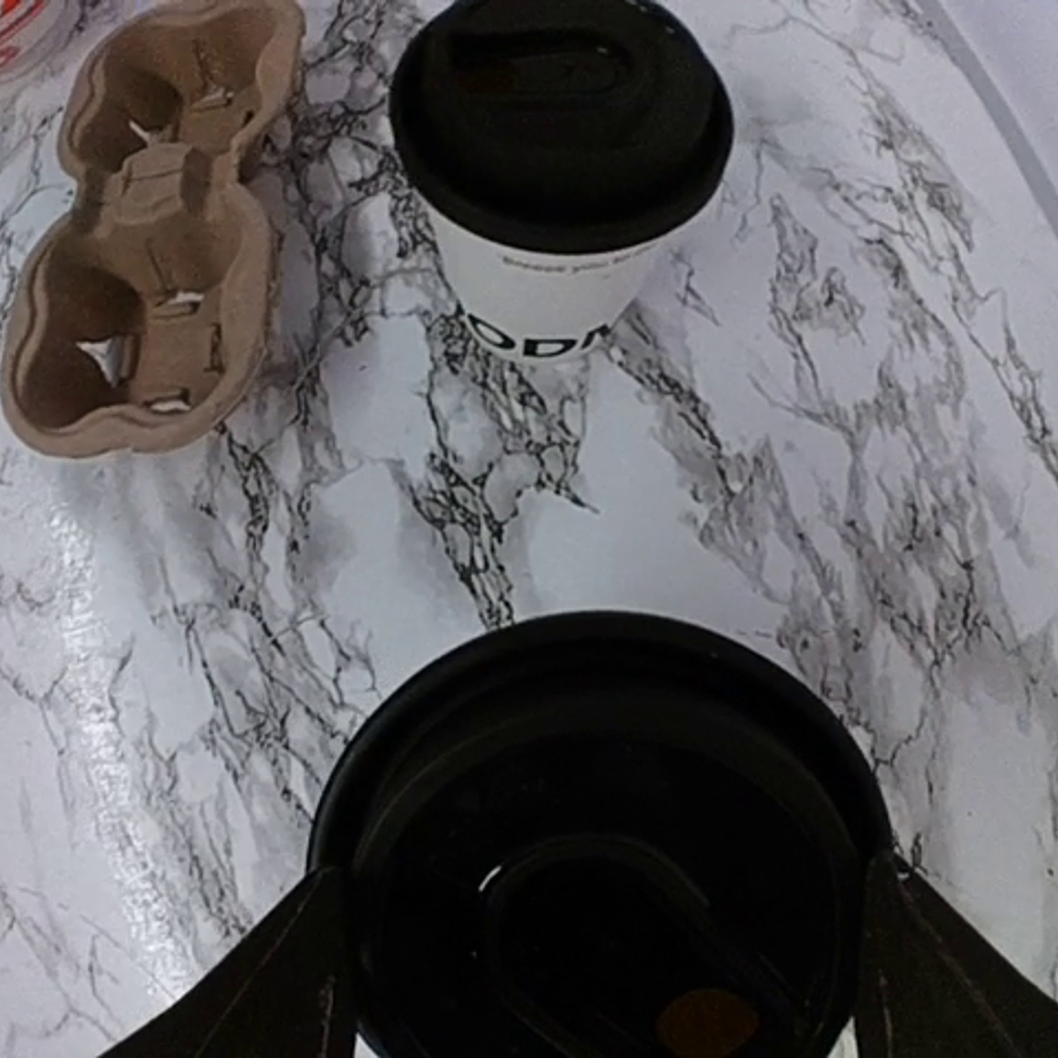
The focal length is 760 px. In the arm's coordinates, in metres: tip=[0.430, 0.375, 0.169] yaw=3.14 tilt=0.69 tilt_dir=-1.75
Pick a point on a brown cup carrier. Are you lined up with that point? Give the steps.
Brown cup carrier: pixel (142, 309)
Spot straight below the gripper: (605, 908)
Error right in the image: about -0.160 m
Error up in the image: about 0.173 m
Image right, in the arm's axes = (cos(yaw), sin(yaw)) = (cos(3.14), sin(3.14)) = (-1.000, 0.002)
Image up, in the arm's axes = (-sin(yaw), cos(yaw)) = (-0.002, -1.000)
Move = error right * image right + error up * image up = -0.160 * (-1.000, 0.002) + 0.173 * (-0.002, -1.000) = (0.160, -0.173) m
New position = tip + move = (0.430, 0.375) + (0.160, -0.173) = (0.590, 0.202) m
Distance to move = sqrt(0.160^2 + (-0.173)^2) = 0.236 m
Lined up (within 0.02 m)? 0.236 >= 0.02, so no
